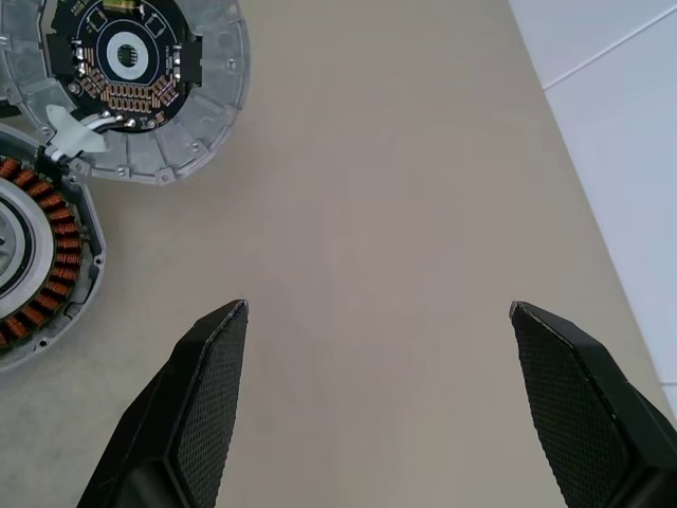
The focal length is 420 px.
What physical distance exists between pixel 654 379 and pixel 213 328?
576 mm

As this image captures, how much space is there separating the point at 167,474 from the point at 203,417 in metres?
0.012

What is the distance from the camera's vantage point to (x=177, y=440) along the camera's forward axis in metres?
0.064

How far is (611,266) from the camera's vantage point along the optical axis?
1.692ft

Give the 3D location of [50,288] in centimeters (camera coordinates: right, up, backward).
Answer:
(-10.4, -1.3, -15.3)

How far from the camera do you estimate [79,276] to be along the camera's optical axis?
0.529 ft

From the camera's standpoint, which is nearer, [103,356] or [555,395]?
[555,395]

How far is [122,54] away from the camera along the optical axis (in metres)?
0.145

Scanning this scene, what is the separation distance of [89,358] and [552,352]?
0.567 ft

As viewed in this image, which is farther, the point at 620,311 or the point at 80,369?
the point at 620,311

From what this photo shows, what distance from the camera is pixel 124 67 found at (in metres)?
0.146

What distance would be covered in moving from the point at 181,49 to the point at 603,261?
1.738ft

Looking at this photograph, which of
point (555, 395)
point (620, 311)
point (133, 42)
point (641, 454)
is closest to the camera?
point (641, 454)

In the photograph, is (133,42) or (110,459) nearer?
(110,459)

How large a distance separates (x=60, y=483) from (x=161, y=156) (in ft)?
0.435

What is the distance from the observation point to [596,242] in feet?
1.675

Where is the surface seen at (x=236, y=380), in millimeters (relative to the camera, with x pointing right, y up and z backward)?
(-22, -29, -94)

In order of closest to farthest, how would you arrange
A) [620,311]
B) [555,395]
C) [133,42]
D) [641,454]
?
[641,454] → [555,395] → [133,42] → [620,311]

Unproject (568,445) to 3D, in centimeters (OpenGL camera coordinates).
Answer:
(4.4, -3.6, -7.7)

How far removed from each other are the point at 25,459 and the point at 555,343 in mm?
186

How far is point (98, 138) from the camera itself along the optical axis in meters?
0.146

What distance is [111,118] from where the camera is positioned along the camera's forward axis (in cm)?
14.6

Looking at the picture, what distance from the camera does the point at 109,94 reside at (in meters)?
0.145
